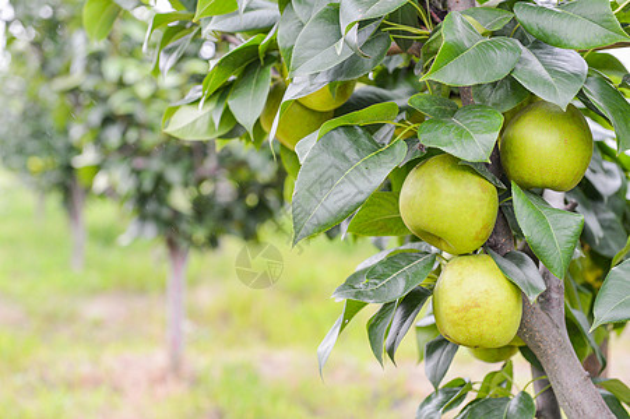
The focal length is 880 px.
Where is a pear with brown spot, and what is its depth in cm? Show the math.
Location: (477, 303)
Edge pixels: (450, 260), (502, 345)
Size in the image = sqrt((502 - 450)^2 + (345 - 260)^2) = 100 px
Real size ≈ 8.4 cm
Distance = focal length * real size / size in the image = 880 * 8.4 / 100 = 73.9 cm
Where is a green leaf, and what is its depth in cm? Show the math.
Location: (340, 178)
Edge pixels: (294, 243), (397, 141)
Size in the image = sqrt((397 - 294)^2 + (243 - 141)^2) = 145 px
Real size ≈ 11.3 cm
Distance = focal length * real size / size in the image = 880 * 11.3 / 145 = 68.6 cm
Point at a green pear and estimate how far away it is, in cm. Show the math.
Location: (449, 204)
Edge pixels: (409, 172), (488, 236)
Size in the image = sqrt((488 - 409)^2 + (236 - 172)^2) = 102 px
Real size ≈ 8.4 cm
Distance = focal length * real size / size in the image = 880 * 8.4 / 102 = 72.5 cm
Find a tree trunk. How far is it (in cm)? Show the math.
Location: (176, 305)
Edge pixels: (175, 375), (176, 242)
Size in the image = sqrt((176 - 175)^2 + (375 - 242)^2) = 133 px
Real size ≈ 50.3 cm
Distance = focal length * real size / size in the image = 880 * 50.3 / 133 = 332.8 cm
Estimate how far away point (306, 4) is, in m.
0.75
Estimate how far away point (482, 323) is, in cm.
74.0
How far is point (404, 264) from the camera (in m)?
0.77
